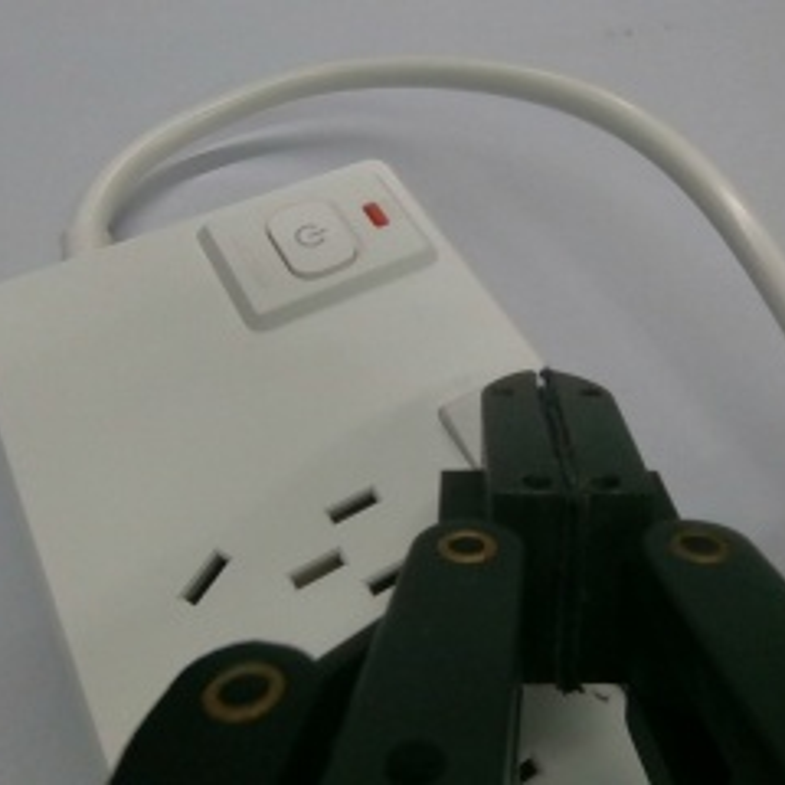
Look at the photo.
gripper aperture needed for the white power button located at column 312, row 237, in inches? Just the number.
0.5
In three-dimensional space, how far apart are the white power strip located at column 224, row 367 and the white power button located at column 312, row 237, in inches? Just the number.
1.2
